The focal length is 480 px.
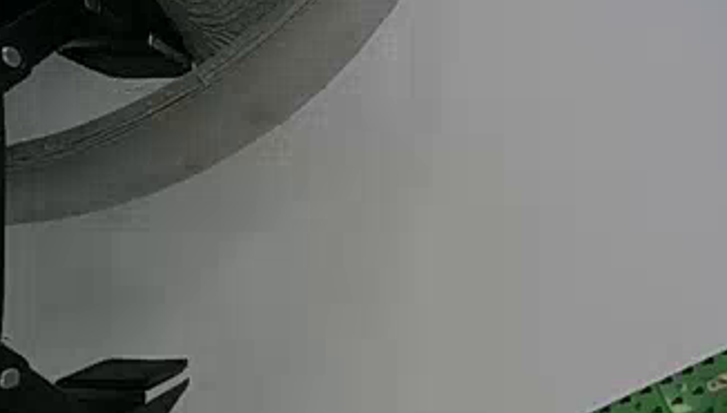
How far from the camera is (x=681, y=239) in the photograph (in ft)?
0.627

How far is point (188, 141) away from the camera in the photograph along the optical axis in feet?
0.378

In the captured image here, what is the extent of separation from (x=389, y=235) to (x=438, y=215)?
0.077ft

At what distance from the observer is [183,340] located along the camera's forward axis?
0.228 m

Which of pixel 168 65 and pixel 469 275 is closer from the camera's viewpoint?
pixel 168 65

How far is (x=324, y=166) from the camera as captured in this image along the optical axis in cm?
22.0

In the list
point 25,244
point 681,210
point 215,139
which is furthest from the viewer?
point 25,244

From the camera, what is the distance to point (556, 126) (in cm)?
20.2

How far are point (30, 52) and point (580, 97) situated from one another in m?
0.189

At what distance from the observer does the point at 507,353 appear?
0.661 ft

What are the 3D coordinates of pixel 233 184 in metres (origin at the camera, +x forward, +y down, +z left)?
(0.227, -0.010, 0.059)

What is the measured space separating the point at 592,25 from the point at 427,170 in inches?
3.75

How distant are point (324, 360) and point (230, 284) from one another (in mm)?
55

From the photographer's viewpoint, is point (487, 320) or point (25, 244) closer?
point (487, 320)

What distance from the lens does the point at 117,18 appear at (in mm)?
114

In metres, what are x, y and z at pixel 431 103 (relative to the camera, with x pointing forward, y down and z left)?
(0.212, -0.045, -0.030)

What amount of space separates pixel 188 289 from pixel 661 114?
8.80 inches

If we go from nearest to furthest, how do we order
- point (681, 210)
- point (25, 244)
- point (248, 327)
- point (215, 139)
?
point (215, 139) < point (681, 210) < point (248, 327) < point (25, 244)

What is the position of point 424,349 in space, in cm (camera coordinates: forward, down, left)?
(20.8, 6.3, -2.7)

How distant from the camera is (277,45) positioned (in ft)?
0.368

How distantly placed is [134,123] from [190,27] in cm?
3.8

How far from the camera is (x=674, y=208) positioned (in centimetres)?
19.2

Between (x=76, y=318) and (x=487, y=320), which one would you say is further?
(x=76, y=318)
